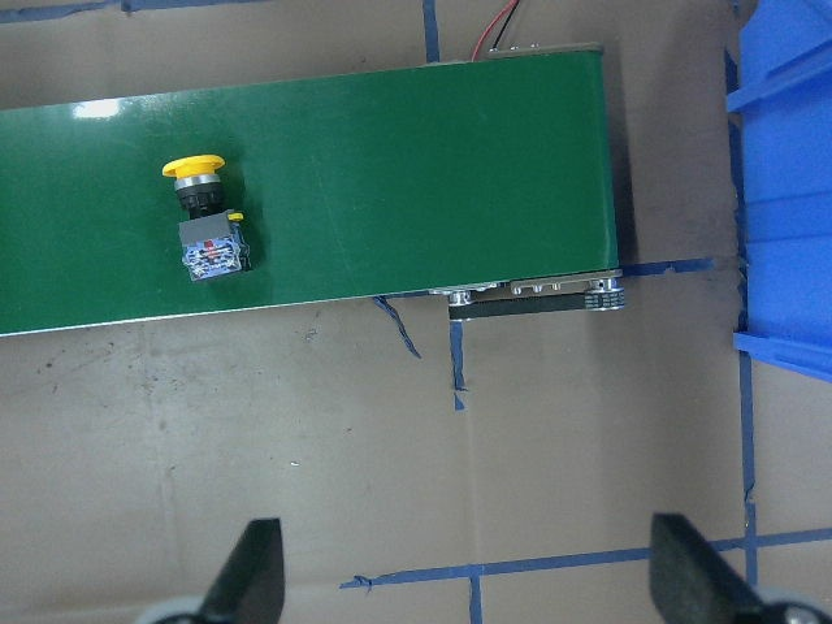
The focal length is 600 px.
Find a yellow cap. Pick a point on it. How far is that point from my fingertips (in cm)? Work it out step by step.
Where the fingertips would meet: pixel (463, 529), depth: about 16.0 cm
Yellow cap: pixel (195, 165), depth: about 39.5 cm
Ahead = object depth - fingertip depth = 39.5 - 16.0 = 23.5 cm
Right of the fingertips: about -15.7 cm
Down from the fingertips: about -15.3 cm
Distance = sqrt(ahead^2 + right^2 + down^2) = sqrt(23.5^2 + (-15.7)^2 + (-15.3)^2) = 32.1 cm
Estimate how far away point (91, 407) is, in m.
0.49
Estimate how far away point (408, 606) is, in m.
0.51
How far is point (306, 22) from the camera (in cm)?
47.1
